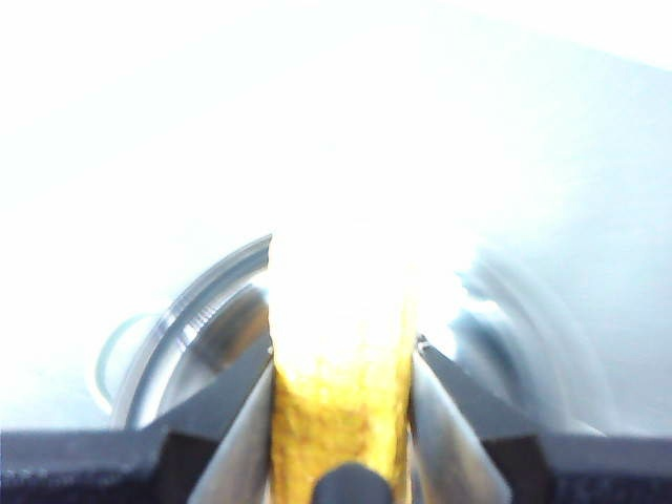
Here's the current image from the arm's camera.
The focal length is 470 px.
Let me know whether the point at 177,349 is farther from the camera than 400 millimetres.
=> No.
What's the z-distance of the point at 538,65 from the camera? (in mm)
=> 496 millimetres.
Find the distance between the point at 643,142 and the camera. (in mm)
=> 431 millimetres.
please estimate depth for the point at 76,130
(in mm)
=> 551 millimetres.
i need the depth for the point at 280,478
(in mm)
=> 109 millimetres.
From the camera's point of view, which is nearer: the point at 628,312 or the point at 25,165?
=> The point at 628,312.
